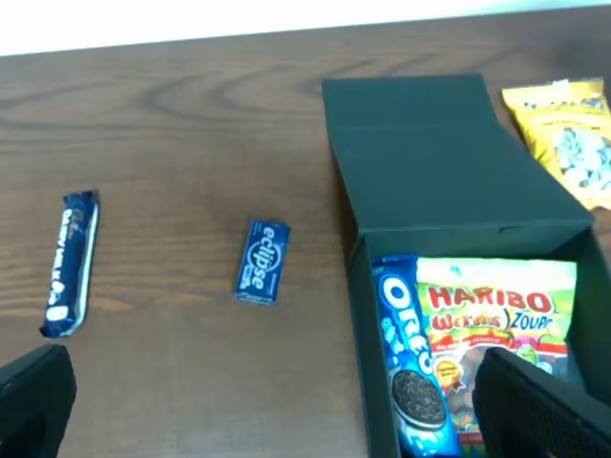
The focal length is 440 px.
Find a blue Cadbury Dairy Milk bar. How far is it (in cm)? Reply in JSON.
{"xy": [73, 254], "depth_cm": 41.5}
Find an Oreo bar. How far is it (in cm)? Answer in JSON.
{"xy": [422, 416], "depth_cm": 32.3}
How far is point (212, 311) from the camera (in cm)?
41.5
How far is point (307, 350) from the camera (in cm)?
39.9
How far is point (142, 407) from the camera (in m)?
0.378
